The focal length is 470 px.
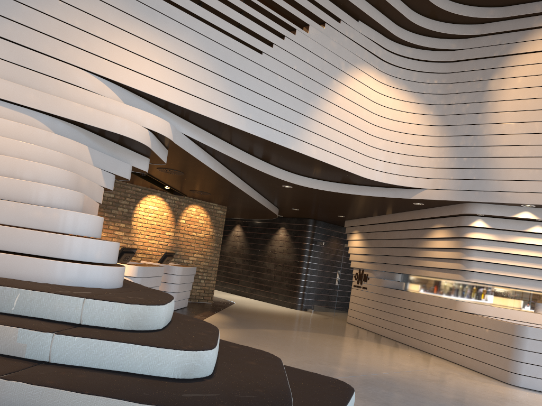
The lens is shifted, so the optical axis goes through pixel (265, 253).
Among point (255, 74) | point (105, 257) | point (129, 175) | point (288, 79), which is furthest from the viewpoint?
point (288, 79)

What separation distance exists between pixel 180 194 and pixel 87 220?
25.0 ft

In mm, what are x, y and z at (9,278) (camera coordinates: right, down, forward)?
(-1710, 166, 3113)

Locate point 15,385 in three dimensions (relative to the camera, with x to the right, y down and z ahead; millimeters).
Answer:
(-1178, 624, 2200)

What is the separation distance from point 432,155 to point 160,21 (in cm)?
489

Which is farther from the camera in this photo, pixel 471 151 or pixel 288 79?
pixel 471 151

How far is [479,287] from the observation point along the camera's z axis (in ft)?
27.3

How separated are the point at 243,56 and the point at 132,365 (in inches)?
180

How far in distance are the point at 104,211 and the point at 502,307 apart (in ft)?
26.3

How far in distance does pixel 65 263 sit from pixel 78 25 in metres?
2.67

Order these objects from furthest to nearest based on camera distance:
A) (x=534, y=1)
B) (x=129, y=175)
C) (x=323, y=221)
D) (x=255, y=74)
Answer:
(x=323, y=221) → (x=534, y=1) → (x=255, y=74) → (x=129, y=175)

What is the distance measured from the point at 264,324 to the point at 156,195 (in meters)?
3.96

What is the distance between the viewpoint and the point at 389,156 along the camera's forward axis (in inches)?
310

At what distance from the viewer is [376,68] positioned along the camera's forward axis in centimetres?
765

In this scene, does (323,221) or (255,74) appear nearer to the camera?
(255,74)

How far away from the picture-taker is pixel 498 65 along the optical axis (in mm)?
7393

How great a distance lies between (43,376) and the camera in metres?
2.31

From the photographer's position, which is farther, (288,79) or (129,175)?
(288,79)

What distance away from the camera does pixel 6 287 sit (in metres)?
2.78

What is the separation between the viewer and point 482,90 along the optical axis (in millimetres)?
7497

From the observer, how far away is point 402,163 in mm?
7911

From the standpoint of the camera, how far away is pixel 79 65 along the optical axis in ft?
14.9

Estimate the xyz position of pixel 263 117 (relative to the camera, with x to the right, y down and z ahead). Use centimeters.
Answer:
(-3, -179, 615)
